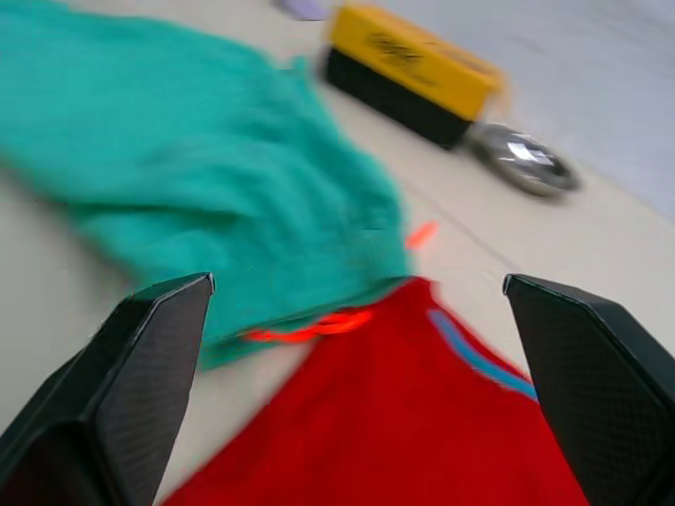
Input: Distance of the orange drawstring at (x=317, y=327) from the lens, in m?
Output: 0.22 metres.
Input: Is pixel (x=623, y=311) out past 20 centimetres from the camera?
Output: No.
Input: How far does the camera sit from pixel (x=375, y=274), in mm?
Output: 210 millimetres.
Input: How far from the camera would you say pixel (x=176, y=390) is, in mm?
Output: 79 millimetres.
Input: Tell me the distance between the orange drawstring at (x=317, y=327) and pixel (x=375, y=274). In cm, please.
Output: 4 centimetres.
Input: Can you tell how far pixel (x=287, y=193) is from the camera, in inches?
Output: 9 inches.
